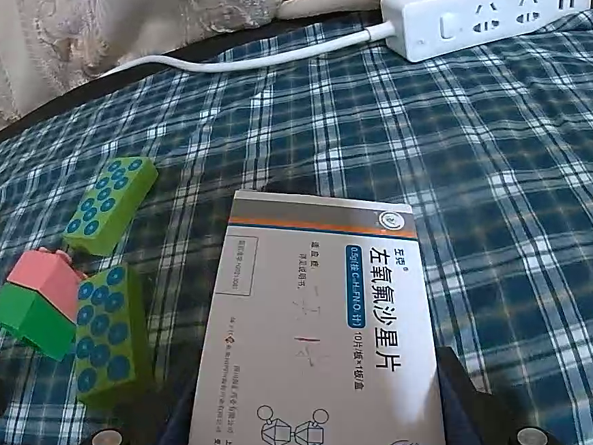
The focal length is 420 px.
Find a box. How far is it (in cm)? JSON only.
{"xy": [318, 405], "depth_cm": 9.8}
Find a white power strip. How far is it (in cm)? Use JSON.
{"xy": [443, 19], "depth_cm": 23.6}
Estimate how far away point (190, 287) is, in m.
0.173
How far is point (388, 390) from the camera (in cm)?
10.1
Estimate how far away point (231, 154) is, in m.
0.227
